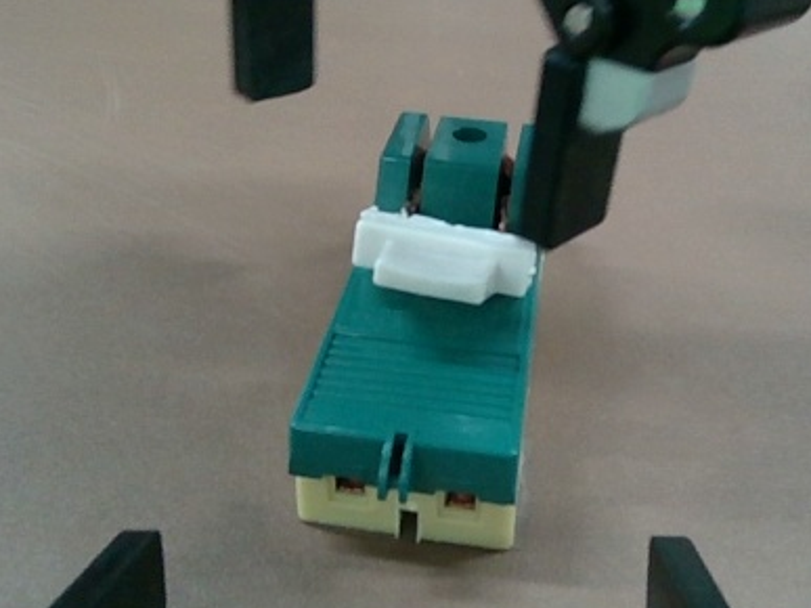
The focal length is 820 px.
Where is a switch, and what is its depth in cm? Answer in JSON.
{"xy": [415, 395], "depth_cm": 15.7}
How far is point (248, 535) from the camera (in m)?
0.16
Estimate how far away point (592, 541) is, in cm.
16.6
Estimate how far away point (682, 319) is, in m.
0.23
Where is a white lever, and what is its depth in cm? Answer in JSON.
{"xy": [453, 261], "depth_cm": 16.4}
